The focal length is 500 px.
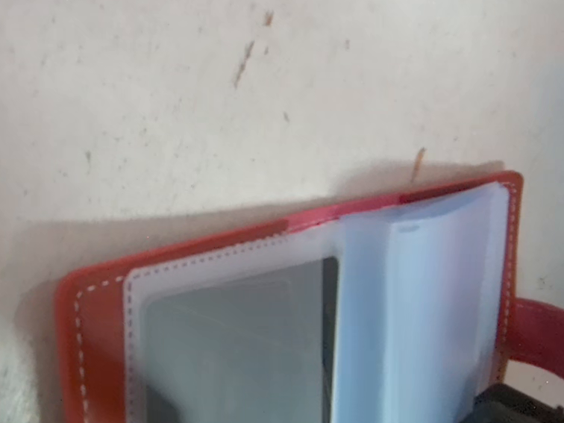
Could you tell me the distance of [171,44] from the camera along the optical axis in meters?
0.09

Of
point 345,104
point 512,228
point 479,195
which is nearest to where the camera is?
point 345,104

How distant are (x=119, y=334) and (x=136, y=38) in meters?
0.05

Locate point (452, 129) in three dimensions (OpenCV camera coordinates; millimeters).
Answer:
(45, -22, 164)

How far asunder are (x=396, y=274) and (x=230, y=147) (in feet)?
0.17

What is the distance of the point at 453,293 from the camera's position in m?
0.15

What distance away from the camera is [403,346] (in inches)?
5.31

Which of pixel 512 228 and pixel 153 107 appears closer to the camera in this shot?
pixel 153 107

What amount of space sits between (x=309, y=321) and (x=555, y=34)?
134 mm

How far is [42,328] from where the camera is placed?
0.273 feet

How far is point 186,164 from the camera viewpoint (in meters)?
0.10

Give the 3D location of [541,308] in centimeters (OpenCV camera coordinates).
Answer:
(7.6, 2.9, 18.8)

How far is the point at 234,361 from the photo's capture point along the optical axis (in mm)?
112

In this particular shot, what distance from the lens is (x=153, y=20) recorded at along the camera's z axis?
0.09m

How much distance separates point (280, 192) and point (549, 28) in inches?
4.90

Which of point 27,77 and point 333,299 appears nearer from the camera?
point 27,77

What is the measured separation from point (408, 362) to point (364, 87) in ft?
0.21

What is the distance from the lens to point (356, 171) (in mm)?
137

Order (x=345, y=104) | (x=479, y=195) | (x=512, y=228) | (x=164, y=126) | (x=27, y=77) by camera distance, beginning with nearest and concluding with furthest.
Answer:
(x=27, y=77)
(x=164, y=126)
(x=345, y=104)
(x=479, y=195)
(x=512, y=228)

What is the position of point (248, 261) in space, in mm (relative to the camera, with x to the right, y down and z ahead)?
(-8, 10, 111)

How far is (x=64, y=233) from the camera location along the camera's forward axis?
84 millimetres

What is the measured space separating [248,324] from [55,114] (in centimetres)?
6.0

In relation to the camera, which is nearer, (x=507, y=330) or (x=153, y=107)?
(x=153, y=107)
